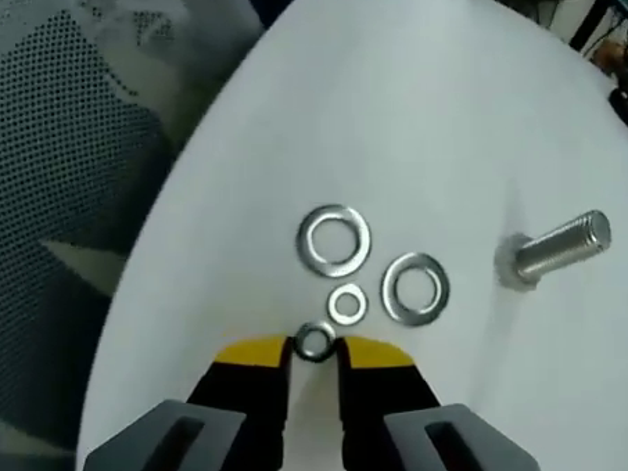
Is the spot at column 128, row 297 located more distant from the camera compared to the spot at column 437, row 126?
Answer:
no
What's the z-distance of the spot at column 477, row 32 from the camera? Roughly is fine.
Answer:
It's roughly 21 cm from the lens.
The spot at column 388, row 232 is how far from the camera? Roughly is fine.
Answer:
14 cm, roughly.
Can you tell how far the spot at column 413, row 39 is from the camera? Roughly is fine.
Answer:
The camera is 20 cm from the spot at column 413, row 39.
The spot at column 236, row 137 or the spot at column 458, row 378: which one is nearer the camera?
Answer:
The spot at column 458, row 378 is closer.
